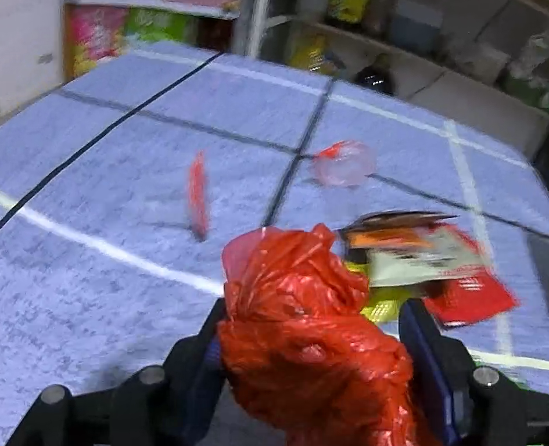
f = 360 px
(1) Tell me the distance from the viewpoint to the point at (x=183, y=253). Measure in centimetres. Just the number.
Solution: 19.9
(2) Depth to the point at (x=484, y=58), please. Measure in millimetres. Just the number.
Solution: 882
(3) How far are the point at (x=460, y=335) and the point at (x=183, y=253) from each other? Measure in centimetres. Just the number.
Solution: 16.8
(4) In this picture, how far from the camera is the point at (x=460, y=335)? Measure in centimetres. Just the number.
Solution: 18.2
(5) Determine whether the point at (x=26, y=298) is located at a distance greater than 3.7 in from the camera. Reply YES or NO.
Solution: YES.
